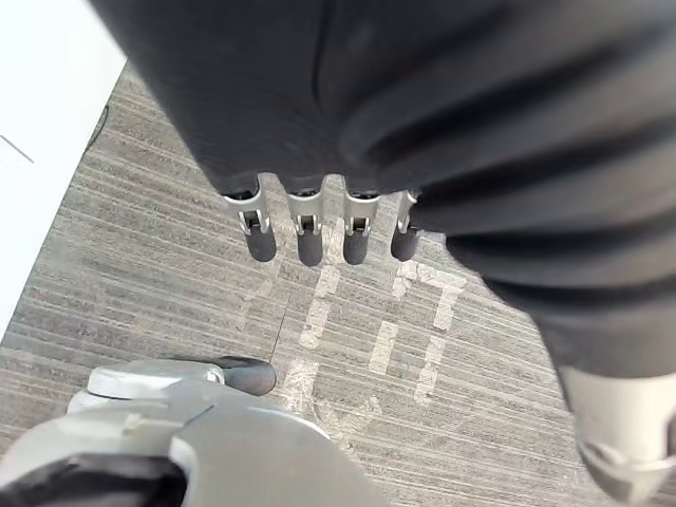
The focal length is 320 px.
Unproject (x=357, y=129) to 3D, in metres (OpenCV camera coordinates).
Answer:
(0.003, -0.027, 0.065)

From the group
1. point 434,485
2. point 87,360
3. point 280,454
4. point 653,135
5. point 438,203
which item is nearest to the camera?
point 653,135

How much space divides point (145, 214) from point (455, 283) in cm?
66.2

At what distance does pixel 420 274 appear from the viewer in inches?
29.08

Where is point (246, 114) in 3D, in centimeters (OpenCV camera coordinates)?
(-2.1, -3.1, 6.8)

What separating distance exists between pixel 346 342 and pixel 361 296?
0.10 metres

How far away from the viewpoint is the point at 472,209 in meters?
0.07

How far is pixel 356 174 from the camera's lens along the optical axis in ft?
0.27

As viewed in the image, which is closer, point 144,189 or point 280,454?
point 280,454

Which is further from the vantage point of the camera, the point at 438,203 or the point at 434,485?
the point at 434,485

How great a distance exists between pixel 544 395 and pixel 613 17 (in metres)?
1.01

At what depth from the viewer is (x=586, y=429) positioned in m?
0.08

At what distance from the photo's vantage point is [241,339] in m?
0.60

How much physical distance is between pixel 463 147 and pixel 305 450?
10.7 centimetres

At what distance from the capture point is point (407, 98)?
5.4 centimetres

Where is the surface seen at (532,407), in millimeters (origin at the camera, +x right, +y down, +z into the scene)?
(484, 373, 823)

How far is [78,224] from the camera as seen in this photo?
0.53 metres

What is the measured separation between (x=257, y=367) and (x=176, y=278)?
214 millimetres

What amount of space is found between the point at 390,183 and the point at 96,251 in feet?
2.05

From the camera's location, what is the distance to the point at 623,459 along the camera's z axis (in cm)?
8.0

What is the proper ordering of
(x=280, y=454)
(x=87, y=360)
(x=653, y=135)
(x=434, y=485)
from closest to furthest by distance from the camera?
(x=653, y=135) → (x=280, y=454) → (x=87, y=360) → (x=434, y=485)

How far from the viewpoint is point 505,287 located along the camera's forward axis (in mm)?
73

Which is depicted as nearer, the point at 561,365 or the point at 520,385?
the point at 561,365
